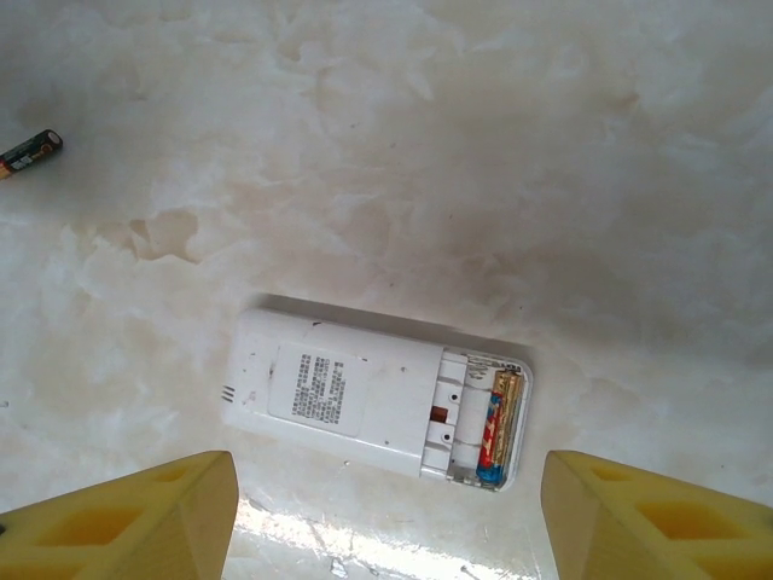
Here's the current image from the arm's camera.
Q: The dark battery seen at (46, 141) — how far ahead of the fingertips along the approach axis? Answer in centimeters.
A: 19cm
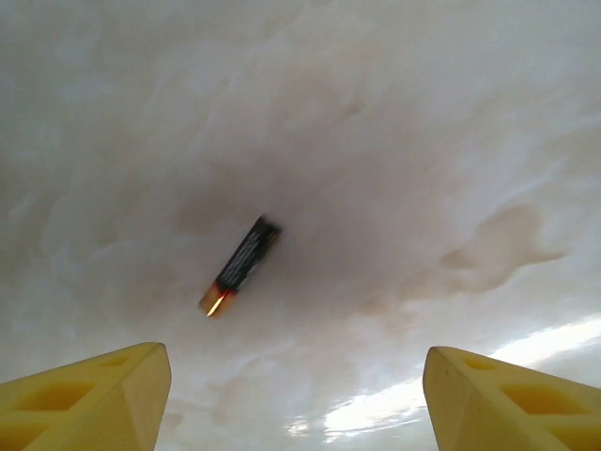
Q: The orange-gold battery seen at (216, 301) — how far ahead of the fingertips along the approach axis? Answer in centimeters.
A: 4cm
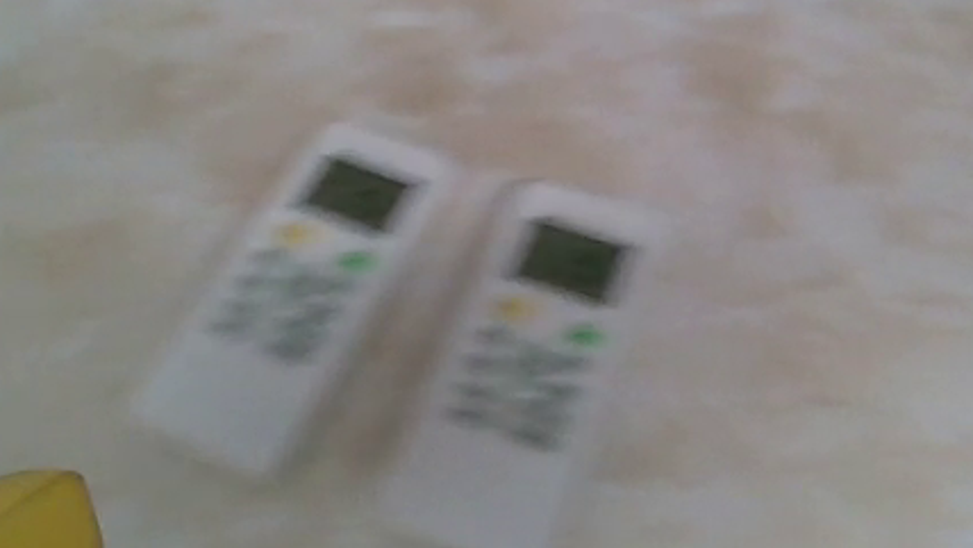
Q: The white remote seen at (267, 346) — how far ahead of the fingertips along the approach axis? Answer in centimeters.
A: 17cm
